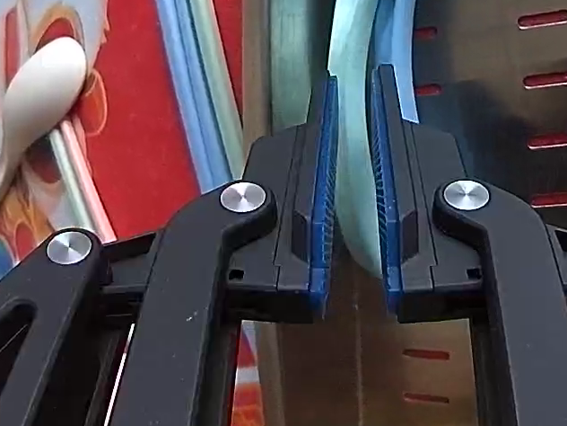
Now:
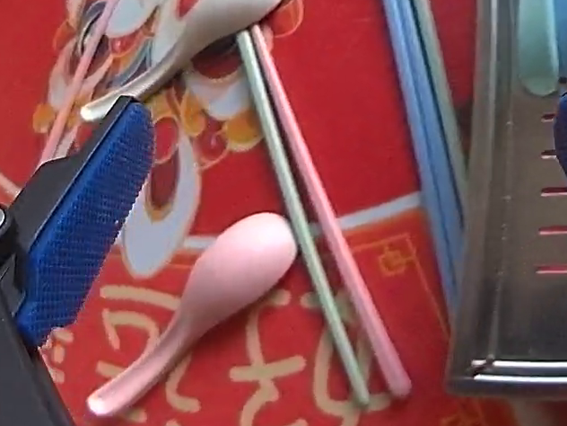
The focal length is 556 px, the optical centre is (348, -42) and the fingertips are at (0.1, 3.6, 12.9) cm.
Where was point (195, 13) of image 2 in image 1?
[4, 110]
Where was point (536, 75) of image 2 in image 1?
[354, 246]
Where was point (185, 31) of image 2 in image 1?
[3, 130]
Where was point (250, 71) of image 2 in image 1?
[68, 185]
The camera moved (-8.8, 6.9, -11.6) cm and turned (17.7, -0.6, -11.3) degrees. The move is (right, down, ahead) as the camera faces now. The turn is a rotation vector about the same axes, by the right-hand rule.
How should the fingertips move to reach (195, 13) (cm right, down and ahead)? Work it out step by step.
Same point in image 1: (4, 110)
Lens distortion: too large to triangulate
Depth by eye: about 30.8 cm
Right of the camera: about -8.8 cm
Down from the camera: about 3.1 cm
From the fingertips = (right, down, depth) - fingertips = (-8.8, 3.1, 30.8) - (0.1, 3.6, 12.9) = (-8.9, -0.5, 17.9) cm
Between the fingers? no
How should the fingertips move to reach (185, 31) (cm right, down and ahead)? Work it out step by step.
Same point in image 1: (3, 130)
Lens distortion: too large to triangulate
Depth by eye: about 30.7 cm
Right of the camera: about -9.3 cm
Down from the camera: about 4.2 cm
From the fingertips = (right, down, depth) - fingertips = (-9.3, 4.2, 30.7) - (0.1, 3.6, 12.9) = (-9.4, 0.6, 17.8) cm
Between the fingers? no
